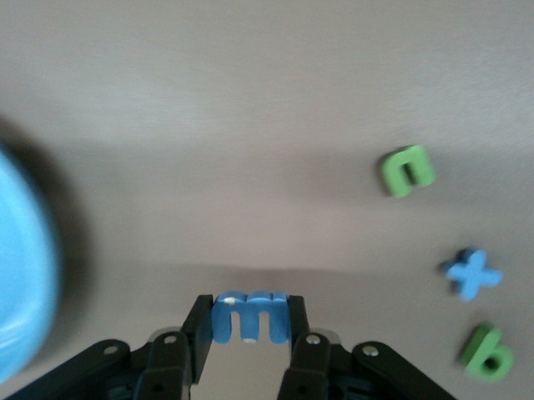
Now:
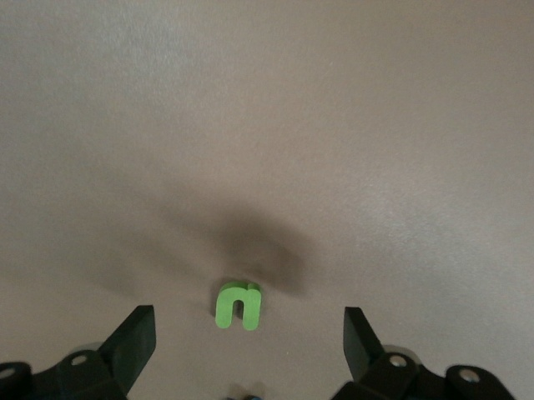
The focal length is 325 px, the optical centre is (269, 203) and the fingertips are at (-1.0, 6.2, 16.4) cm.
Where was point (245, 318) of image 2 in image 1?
[419, 176]
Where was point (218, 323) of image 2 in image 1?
[396, 195]
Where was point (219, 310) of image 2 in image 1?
[391, 182]
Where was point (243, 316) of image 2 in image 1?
[416, 175]
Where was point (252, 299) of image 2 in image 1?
[415, 155]
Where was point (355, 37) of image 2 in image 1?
out of view
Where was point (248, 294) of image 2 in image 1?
[409, 153]
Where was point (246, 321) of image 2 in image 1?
[421, 177]
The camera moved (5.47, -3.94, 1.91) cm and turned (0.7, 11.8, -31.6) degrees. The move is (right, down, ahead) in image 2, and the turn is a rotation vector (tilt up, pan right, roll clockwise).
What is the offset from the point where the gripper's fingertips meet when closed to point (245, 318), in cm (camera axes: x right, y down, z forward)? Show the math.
In image 1: (419, 176)
Lens distortion: small
Without the rotation = (419, 176) rotated by (-0.7, -11.8, 31.6) degrees = (338, 241)
Parallax in x = 338 - 245 = 93 px
Pixels from centre = 338 - 269 = 69 px
Depth = (focal length · move right - pixels from centre · move ahead) / parallax = (325 · 5.47 - 69 · 1.91) / 93 = (1777.75 - 131.79) / 93 = 1645.96 / 93 = 17.7 cm
Right of the camera = (x - centre x) · depth / focal length = (245 - 269) · 17.7 / 325 = -1.3 cm
Down from the camera = (y - centre y) · depth / focal length = (318 - 203) · 17.7 / 325 = 6.3 cm
From the fingertips = (right, down, depth) - fingertips = (-1.3, 6.3, 17.7) - (-1.0, 6.2, 16.4) = (-0.3, 0.1, 1.3) cm
Between the fingers? maybe
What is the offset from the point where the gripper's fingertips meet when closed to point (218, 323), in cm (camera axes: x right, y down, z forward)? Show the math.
In image 1: (396, 195)
Lens distortion: small
Without the rotation = (396, 195) rotated by (-0.7, -11.8, 31.6) degrees = (312, 246)
Parallax in x = 312 - 218 = 94 px
Pixels from centre = 312 - 269 = 43 px
Depth = (focal length · move right - pixels from centre · move ahead) / parallax = (325 · 5.47 - 43 · 1.91) / 94 = (1777.75 - 82.13) / 94 = 1695.62 / 94 = 18.0 cm
Right of the camera = (x - centre x) · depth / focal length = (218 - 269) · 18.0 / 325 = -2.8 cm
Down from the camera = (y - centre y) · depth / focal length = (323 - 203) · 18.0 / 325 = 6.6 cm
From the fingertips = (right, down, depth) - fingertips = (-2.8, 6.6, 18.0) - (-1.0, 6.2, 16.4) = (-1.8, 0.4, 1.6) cm
Between the fingers? no
